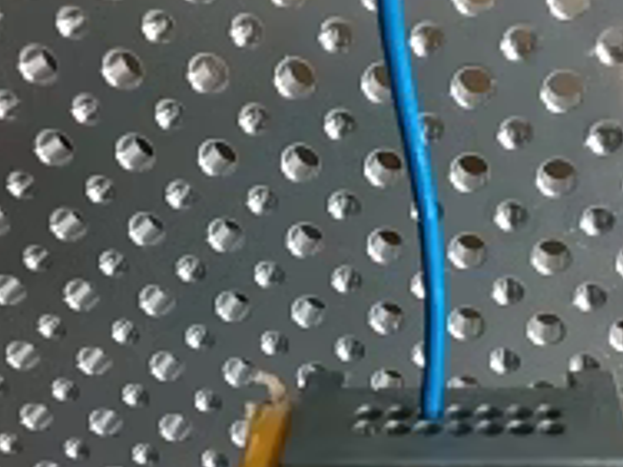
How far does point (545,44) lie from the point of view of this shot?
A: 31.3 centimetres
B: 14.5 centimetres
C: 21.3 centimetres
C
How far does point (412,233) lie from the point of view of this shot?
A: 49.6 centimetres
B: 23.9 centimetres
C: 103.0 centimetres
B
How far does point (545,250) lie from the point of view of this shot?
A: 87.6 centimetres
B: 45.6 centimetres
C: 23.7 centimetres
C
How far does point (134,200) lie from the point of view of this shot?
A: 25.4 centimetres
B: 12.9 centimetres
A
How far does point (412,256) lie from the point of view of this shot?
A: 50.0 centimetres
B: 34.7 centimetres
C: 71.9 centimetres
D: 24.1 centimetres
D
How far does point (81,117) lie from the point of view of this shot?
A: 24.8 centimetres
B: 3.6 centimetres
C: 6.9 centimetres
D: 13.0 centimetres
A
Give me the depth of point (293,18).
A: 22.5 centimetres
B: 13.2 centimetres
A
